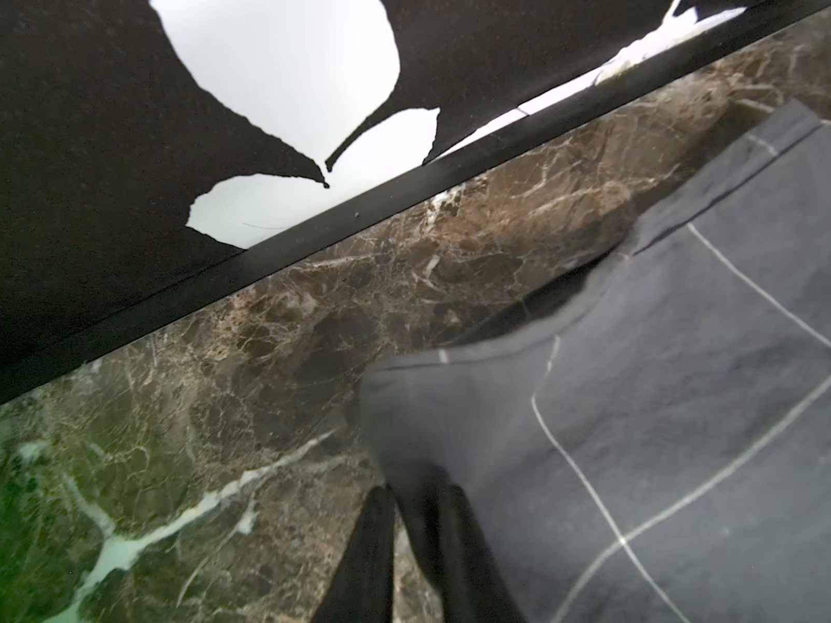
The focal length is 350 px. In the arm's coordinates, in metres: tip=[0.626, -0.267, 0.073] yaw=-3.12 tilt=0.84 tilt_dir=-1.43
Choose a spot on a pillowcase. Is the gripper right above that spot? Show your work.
Pillowcase: at (711, 404)
Where the gripper would land: (437, 486)
Error right in the picture: about 0.091 m
Error up in the picture: about 0.024 m
Picture right, in the arm's axes = (cos(yaw), sin(yaw)) = (cos(-3.12), sin(-3.12)) = (-1.000, -0.022)
Picture up, in the arm's axes = (-sin(yaw), cos(yaw)) = (0.022, -1.000)
Move = error right * picture right + error up * picture up = 0.091 * (-1.000, -0.022) + 0.024 * (0.022, -1.000) = (-0.090, -0.026) m
Goal = tip + move = (0.626, -0.267) + (-0.090, -0.026) = (0.536, -0.293) m
Distance to move = sqrt((-0.090)^2 + (-0.026)^2) = 0.094 m
Lined up (within 0.02 m)? 0.094 >= 0.02, so no
